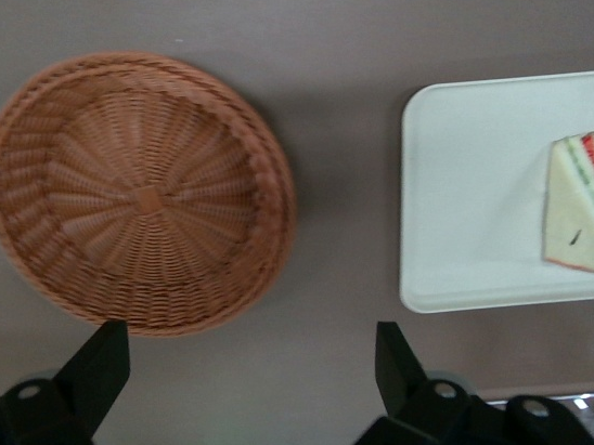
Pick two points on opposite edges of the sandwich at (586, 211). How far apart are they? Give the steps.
Physical size ≈ 13.8 cm
Edge pixels: (586, 133), (586, 270)
Size in the image = 270 − 133 = 137 px
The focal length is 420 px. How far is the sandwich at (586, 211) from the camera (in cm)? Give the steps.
Distance from the camera = focal length × physical size ÷ size in the image = 420 × 13.8 ÷ 137 = 42.3 cm
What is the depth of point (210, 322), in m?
0.443
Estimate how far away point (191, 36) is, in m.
0.392
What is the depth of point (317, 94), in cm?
41.3
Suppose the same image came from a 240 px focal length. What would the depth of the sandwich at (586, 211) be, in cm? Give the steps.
Distance from the camera = focal length × physical size ÷ size in the image = 240 × 13.8 ÷ 137 = 24.2 cm
